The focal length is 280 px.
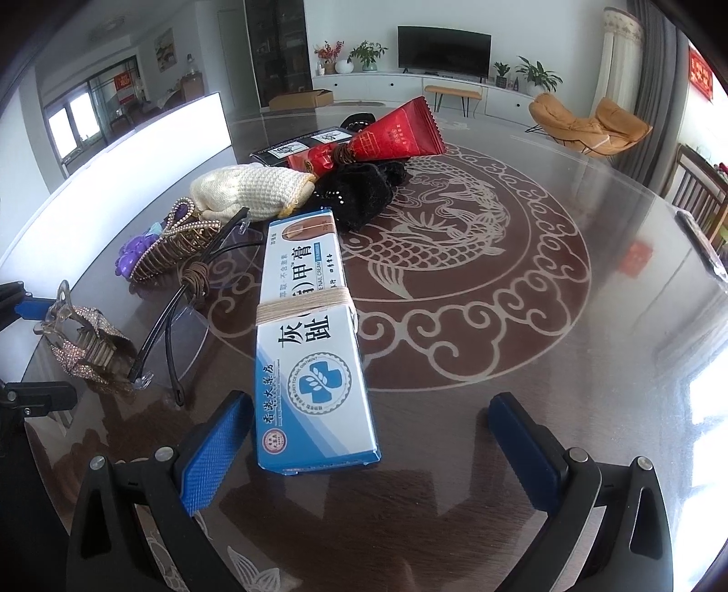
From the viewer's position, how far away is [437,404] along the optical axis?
0.384 ft

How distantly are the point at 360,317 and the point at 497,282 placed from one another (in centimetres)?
8.7

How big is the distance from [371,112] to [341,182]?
0.379 m

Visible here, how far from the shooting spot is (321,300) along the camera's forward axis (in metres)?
0.120

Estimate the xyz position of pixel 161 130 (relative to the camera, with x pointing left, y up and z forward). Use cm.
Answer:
(27.4, 24.0, 23.2)

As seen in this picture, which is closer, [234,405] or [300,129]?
[234,405]

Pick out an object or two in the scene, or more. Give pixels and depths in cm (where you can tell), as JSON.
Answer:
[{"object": "ointment carton", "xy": [312, 346], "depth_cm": 10.7}, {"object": "glossy table", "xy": [614, 319]}]

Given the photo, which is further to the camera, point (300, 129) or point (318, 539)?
point (300, 129)

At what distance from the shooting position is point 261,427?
8.8 centimetres

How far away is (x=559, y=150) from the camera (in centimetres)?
34.4

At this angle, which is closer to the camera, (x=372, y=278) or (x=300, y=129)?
(x=372, y=278)

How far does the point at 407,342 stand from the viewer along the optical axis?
0.449 feet

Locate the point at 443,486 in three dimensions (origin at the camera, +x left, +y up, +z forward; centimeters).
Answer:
(-3.0, -7.0, 9.5)

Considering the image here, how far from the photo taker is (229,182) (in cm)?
17.0

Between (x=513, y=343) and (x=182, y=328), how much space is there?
19.2 centimetres

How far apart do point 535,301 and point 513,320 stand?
0.025m

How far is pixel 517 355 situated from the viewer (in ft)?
0.423

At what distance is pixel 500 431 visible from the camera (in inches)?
3.72
